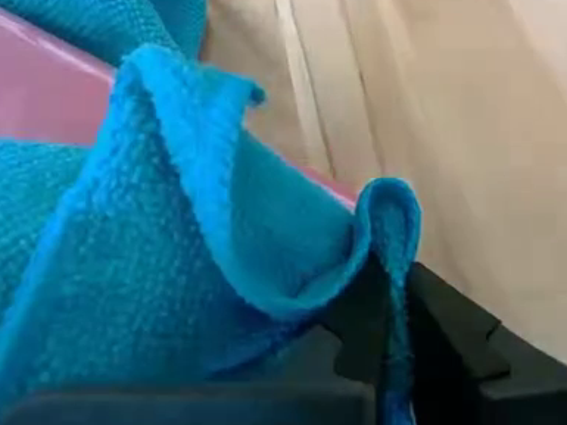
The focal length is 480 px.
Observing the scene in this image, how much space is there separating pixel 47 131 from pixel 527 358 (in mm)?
116

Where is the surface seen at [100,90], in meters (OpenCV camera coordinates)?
(-0.046, -0.031, 0.128)

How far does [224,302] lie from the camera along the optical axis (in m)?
0.089

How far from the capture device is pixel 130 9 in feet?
0.478

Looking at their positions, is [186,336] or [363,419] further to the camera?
[186,336]

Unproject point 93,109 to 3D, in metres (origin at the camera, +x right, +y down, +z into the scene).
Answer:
(-0.047, -0.026, 0.126)

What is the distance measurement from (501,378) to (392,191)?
0.052m

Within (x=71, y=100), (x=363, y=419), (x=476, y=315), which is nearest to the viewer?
(x=363, y=419)

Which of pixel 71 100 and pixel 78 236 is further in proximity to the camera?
pixel 71 100

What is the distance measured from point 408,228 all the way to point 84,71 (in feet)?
0.307

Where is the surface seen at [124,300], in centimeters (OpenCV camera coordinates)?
(-2.6, 1.5, 8.5)

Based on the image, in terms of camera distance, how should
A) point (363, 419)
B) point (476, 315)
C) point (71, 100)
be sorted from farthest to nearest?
point (71, 100) > point (476, 315) > point (363, 419)

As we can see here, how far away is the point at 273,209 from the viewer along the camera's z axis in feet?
0.305

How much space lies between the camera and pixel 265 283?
0.090 meters

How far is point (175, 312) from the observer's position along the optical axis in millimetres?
87

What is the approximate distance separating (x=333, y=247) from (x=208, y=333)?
2.9cm

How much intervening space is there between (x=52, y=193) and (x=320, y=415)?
0.073 m

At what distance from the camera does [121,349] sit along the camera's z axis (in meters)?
0.088

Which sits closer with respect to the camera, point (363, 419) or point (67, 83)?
point (363, 419)

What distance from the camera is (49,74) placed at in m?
0.130

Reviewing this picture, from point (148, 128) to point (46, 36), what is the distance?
7.7 cm

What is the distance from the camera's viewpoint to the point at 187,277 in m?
0.086

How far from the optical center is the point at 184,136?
0.081 m
